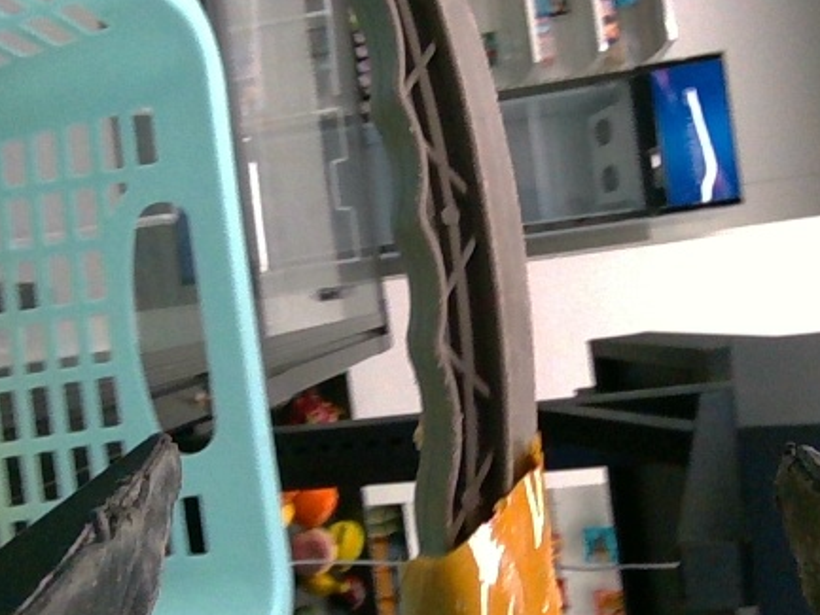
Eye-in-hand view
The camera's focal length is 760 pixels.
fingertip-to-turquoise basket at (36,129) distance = 30 cm
